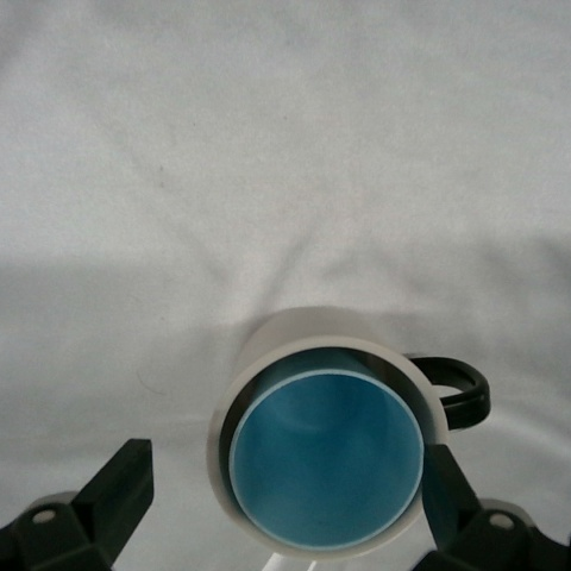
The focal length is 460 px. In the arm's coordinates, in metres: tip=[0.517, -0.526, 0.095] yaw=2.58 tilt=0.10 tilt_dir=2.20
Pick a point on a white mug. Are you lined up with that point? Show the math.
White mug: pixel (321, 330)
Spot straight below the gripper: (284, 387)
Error right in the image ≈ 0.018 m
Error up in the image ≈ 0.035 m
Image right, in the arm's axes = (cos(yaw), sin(yaw)) = (cos(2.58), sin(2.58)) = (-0.846, 0.533)
Image up, in the arm's axes = (-sin(yaw), cos(yaw)) = (-0.533, -0.846)
Move = error right · image right + error up · image up = 0.018 · (-0.846, 0.533) + 0.035 · (-0.533, -0.846) = (-0.034, -0.020) m
Goal = tip + move = (0.517, -0.526) + (-0.034, -0.020) = (0.483, -0.546) m
Distance to move = √((-0.034)² + (-0.020)²) = 0.039 m
Lined up (within 0.02 m)? 0.039 ≥ 0.02, so no
